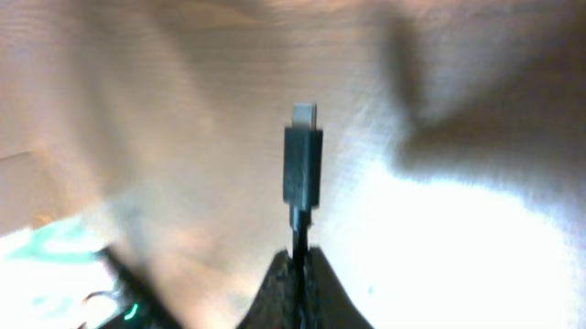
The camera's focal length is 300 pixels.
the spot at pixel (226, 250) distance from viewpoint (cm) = 22.6
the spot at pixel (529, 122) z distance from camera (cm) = 7.6
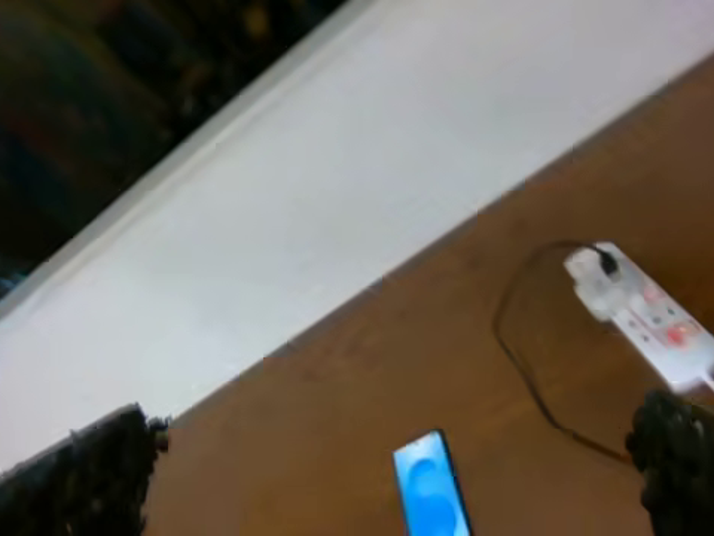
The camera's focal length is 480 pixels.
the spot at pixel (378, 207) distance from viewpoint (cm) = 76.2
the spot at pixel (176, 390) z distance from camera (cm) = 92.6
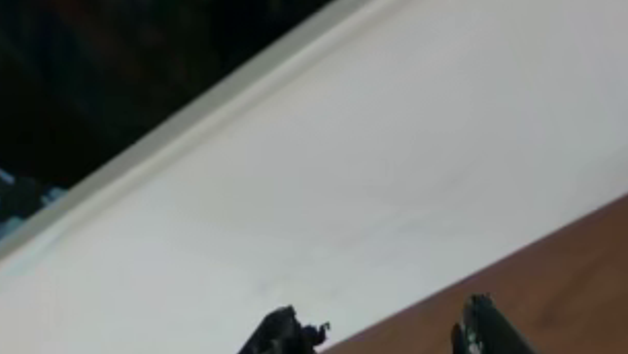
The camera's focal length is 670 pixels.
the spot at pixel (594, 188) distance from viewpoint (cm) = 74.2
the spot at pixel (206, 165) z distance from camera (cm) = 73.9
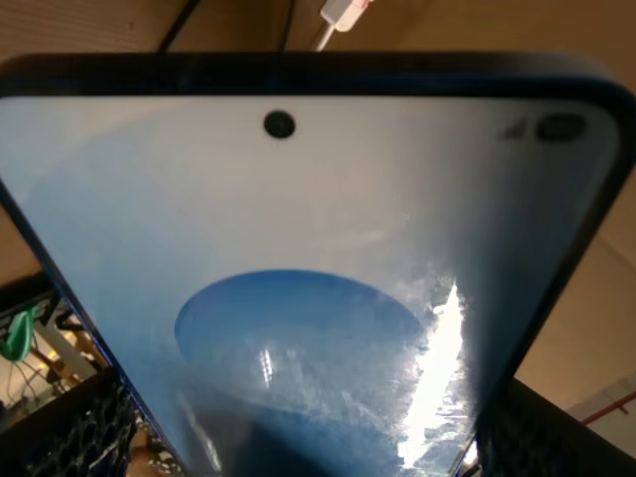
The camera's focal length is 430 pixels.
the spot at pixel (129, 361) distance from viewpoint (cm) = 8.1
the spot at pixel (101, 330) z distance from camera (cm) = 7.6
